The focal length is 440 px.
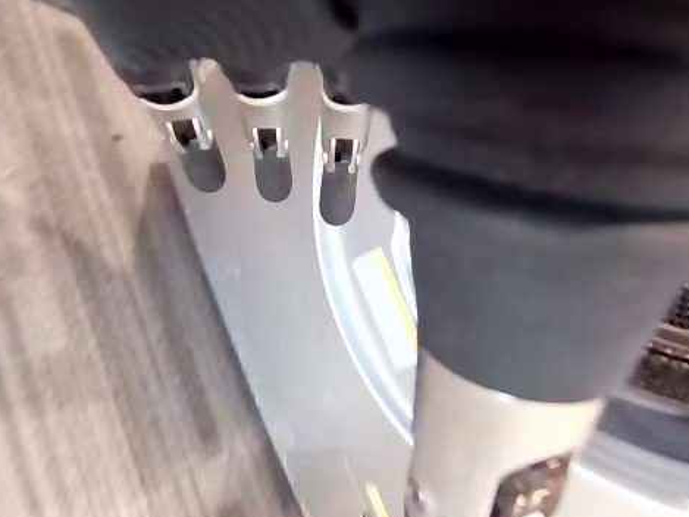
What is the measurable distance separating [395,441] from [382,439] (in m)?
0.01

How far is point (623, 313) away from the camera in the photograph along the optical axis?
0.07 metres

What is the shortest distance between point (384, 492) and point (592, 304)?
278 mm

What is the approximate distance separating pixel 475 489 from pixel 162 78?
11.3 centimetres

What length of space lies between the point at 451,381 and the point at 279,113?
0.354ft

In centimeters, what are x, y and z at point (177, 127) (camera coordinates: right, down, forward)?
(-5.2, -4.0, 13.6)

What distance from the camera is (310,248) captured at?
0.30 m

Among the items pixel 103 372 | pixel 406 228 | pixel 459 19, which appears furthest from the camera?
pixel 103 372

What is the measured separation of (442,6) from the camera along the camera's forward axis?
5.2 cm

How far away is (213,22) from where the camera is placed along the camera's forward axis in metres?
0.07

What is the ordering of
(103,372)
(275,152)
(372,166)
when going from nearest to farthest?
1. (372,166)
2. (275,152)
3. (103,372)

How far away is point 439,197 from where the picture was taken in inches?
2.51

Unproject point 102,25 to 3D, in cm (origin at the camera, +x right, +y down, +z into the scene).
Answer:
(-4.2, -4.0, 7.6)

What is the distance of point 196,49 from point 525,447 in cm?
9.0

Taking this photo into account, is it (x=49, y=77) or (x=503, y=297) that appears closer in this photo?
(x=503, y=297)

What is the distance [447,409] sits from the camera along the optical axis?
0.272 ft

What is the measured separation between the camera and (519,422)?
78 millimetres

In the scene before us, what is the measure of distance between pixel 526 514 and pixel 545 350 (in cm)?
4.4

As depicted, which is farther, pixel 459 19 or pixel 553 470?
pixel 553 470

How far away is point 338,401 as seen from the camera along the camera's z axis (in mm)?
308

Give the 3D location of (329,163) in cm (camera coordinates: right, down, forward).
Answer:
(-0.6, -3.3, 15.8)

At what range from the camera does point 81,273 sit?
392mm
